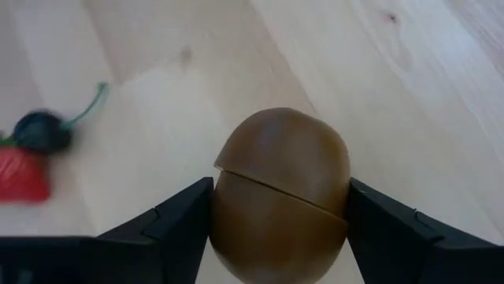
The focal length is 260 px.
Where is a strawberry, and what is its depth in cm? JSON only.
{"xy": [20, 175], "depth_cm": 13.2}
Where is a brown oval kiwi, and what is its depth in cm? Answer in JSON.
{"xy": [281, 185], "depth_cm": 8.4}
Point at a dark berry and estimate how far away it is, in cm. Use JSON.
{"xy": [38, 131], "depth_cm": 13.6}
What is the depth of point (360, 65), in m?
0.146
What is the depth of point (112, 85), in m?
0.159
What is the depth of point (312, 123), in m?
0.095
